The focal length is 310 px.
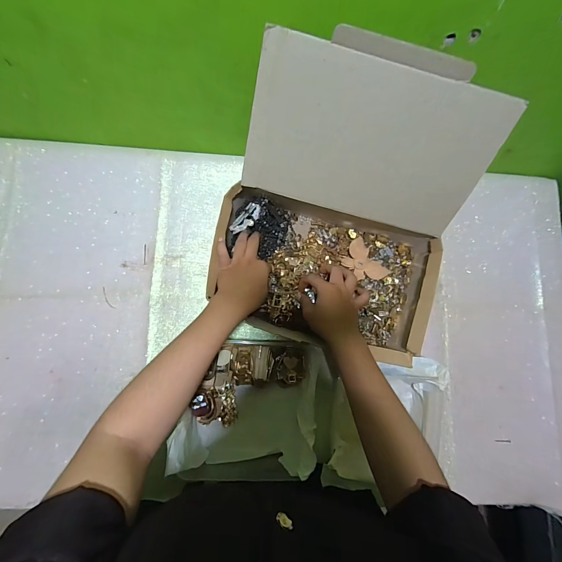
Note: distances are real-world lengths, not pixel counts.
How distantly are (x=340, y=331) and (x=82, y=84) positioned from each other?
500mm

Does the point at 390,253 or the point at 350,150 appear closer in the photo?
the point at 350,150

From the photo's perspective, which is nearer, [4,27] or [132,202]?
[4,27]

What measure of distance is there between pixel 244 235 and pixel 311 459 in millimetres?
342

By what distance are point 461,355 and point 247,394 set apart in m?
0.40

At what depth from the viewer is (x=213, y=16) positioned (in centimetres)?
32.9

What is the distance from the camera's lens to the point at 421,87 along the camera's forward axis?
14.14 inches

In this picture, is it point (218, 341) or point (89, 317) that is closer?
point (218, 341)

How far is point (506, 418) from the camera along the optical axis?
0.55 m

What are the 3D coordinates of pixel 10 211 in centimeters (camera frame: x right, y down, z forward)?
(-47.4, -12.1, 54.3)

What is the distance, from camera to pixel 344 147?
1.366ft

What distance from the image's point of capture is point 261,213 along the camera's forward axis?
0.49 m

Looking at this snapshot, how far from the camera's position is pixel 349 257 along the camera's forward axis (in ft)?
1.76

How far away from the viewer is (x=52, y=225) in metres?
0.54

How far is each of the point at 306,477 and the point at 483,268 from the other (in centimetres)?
47.7

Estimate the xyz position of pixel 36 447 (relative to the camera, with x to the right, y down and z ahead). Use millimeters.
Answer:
(-385, 262, 489)

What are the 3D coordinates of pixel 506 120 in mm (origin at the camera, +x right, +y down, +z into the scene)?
(264, -188, 364)

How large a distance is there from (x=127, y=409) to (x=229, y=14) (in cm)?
42.5

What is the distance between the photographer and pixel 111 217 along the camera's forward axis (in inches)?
21.82

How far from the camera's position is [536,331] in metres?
0.57

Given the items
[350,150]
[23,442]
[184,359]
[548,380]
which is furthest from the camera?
[548,380]

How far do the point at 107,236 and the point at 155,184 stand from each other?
0.412 feet

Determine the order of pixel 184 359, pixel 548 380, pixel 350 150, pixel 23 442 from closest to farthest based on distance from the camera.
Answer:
pixel 184 359, pixel 350 150, pixel 23 442, pixel 548 380
